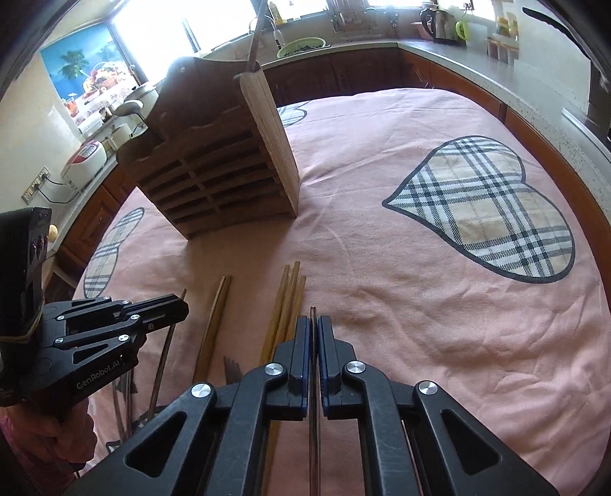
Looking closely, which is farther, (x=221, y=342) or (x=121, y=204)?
(x=121, y=204)

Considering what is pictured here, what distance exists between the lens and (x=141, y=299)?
0.678ft

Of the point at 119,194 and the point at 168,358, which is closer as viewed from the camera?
the point at 168,358

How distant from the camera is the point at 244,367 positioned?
141 millimetres

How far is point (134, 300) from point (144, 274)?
34 millimetres

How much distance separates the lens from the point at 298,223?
201 mm

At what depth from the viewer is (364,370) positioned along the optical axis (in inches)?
2.81

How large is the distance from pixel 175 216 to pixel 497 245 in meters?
0.288

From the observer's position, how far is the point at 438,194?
0.576 feet

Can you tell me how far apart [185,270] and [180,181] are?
0.286 feet

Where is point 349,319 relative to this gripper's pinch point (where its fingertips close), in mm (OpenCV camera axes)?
(23, 0, 13)

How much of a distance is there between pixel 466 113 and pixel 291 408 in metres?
0.399

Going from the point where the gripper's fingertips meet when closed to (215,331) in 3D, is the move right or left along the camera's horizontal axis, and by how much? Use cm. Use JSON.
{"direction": "left", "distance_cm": 7.3}

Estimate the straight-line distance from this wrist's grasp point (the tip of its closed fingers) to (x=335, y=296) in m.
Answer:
0.033

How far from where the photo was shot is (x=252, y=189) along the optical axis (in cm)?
18.4

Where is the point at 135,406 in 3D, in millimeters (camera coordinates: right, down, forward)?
(-160, 132, 139)

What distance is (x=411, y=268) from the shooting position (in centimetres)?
15.0

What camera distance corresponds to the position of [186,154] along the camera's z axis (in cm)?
15.1

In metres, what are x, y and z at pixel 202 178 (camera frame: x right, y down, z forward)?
(-0.089, -0.069, 0.172)

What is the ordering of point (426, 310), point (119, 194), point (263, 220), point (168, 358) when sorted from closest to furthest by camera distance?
point (426, 310)
point (168, 358)
point (263, 220)
point (119, 194)

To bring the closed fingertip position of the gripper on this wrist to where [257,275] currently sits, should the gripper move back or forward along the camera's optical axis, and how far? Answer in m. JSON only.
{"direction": "forward", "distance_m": 0.052}

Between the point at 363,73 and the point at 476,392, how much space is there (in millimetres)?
1259

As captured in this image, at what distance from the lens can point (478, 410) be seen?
0.084 meters

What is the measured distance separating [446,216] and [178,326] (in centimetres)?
24.0

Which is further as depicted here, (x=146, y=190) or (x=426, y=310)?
(x=146, y=190)

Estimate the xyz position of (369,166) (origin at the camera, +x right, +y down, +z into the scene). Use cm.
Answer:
(6.1, -9.6, 21.9)

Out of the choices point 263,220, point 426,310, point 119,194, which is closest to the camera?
point 426,310
